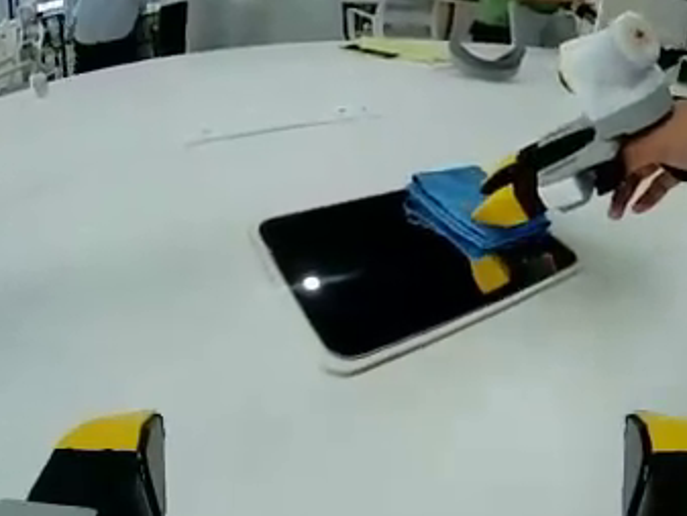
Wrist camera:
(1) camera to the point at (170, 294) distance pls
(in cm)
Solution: Its depth is about 29.7 cm.
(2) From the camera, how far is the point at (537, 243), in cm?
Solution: I'd say 34.9 cm.
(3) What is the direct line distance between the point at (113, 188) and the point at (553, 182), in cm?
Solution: Around 42.4 cm.
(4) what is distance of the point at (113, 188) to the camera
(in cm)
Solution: Approximately 41.6 cm.
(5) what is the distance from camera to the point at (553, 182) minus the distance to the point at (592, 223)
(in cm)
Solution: I'd say -10.1 cm.
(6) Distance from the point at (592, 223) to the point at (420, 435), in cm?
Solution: Best guess: 30.3 cm.
